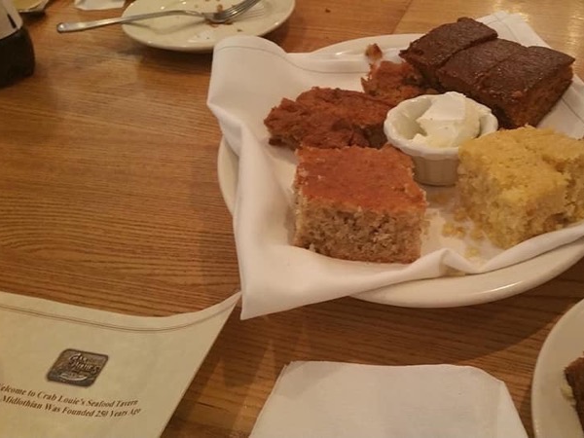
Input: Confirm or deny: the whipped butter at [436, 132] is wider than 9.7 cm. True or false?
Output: false
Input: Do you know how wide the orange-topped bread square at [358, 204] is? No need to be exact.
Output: 8 cm
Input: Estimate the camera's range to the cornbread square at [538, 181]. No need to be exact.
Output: 51 cm
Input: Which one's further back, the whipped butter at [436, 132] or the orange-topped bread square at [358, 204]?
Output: the whipped butter
